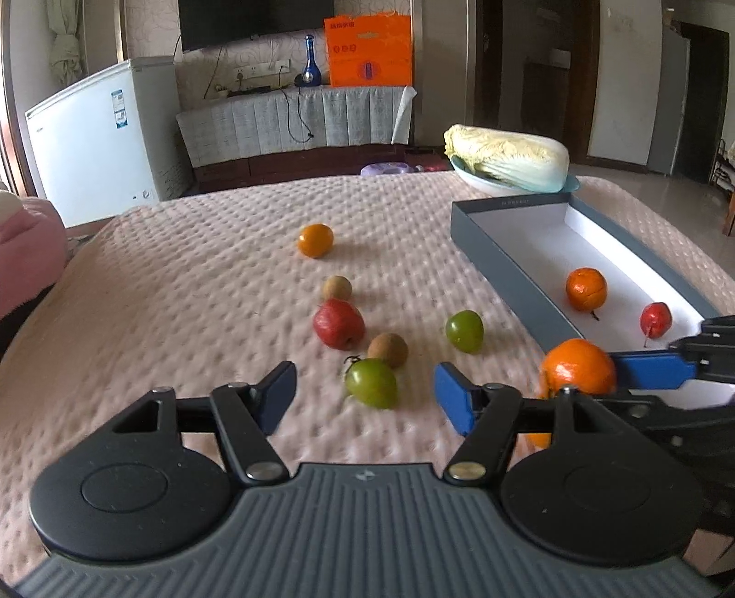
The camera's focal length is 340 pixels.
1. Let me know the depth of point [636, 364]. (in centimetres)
12.2
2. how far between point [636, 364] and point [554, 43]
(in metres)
3.827
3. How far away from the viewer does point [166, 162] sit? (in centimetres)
152.6
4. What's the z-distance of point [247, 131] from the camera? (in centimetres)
154.3
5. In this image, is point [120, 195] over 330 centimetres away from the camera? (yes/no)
No.
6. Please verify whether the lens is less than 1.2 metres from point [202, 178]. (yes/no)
No.
